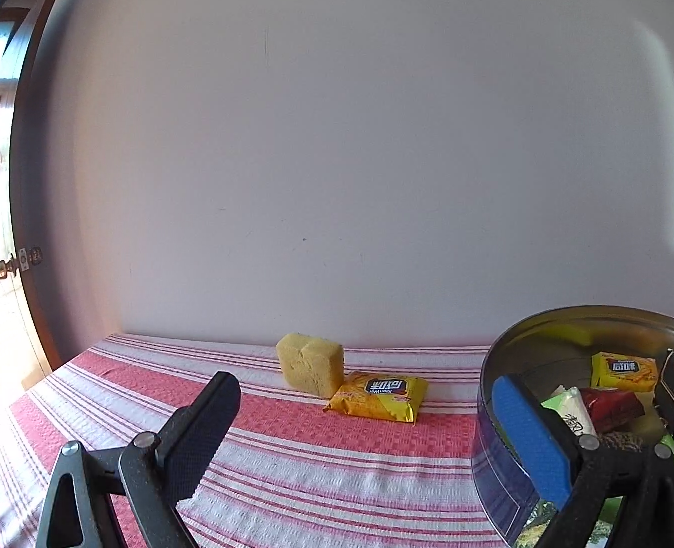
Prompt: Find the table. Give the pixel, then the depth in cm.
Response: column 311, row 481, 19cm

Prompt: What's the distance to the yellow snack packet seen at column 378, row 395 from the camera position? A rough figure will do. Tell me briefly.
Response: The depth is 25cm.

Prompt: Estimate how far from the lens the spot at column 131, row 388 is. A rough figure will do. Tell me briefly.
Response: It's roughly 33cm from the lens.

